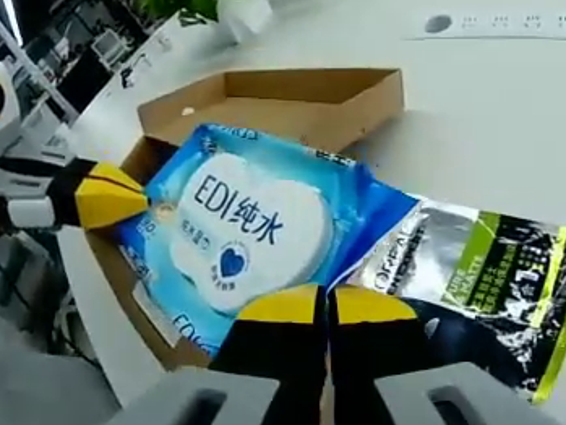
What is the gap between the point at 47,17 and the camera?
176.29 inches

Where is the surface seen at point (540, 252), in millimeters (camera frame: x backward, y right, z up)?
(-180, 167, -37)

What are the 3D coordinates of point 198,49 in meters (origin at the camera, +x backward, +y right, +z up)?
(-0.850, -0.246, 0.437)

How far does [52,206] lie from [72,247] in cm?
53.0

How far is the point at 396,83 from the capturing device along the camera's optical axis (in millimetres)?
275

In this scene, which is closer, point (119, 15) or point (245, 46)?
point (245, 46)

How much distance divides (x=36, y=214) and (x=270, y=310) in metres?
0.170

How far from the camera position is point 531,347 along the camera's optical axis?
0.516ft

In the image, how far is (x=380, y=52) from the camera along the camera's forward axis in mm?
390

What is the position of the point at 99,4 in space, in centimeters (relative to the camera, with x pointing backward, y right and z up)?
(-484.2, -360.8, 357.9)

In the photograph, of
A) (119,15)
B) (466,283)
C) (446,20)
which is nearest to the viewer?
(466,283)

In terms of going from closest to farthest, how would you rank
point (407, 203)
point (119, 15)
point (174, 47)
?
point (407, 203) < point (174, 47) < point (119, 15)

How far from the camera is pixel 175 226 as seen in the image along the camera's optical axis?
196mm

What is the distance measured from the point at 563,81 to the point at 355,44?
0.969 ft

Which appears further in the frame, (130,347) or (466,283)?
(130,347)

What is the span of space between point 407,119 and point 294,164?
19.5cm

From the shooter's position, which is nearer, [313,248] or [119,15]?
[313,248]

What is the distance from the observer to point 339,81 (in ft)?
1.106

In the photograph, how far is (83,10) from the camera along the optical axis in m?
4.771

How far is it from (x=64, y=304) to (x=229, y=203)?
93.03 inches

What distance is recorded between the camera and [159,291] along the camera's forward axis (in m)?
0.183

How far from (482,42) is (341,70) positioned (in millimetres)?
168

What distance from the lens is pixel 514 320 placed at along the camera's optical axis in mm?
172
